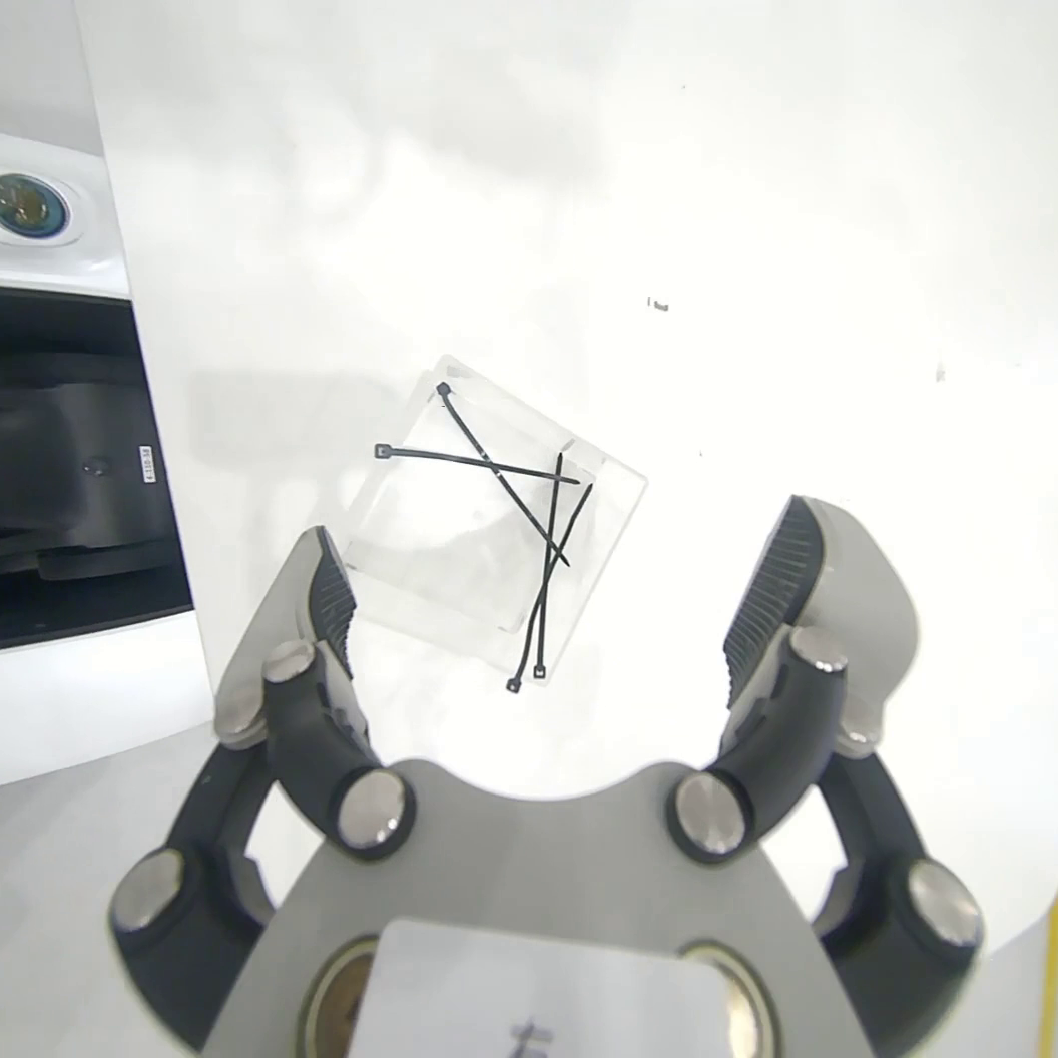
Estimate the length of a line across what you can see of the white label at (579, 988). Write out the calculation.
Actual span ≈ 3.5 cm
Edge pixels: (367, 988), (727, 988)
Apparent span = 727 − 367 = 360 px
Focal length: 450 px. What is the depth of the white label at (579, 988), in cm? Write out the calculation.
Distance = focal length × actual span / apparent span = 450 × 3.5 / 360 = 4.4 cm
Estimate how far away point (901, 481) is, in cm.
28.0
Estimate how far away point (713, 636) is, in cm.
24.7
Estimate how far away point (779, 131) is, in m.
0.228
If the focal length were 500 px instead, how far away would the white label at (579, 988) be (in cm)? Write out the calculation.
Distance = focal length × actual span / apparent span = 500 × 3.5 / 360 = 4.9 cm
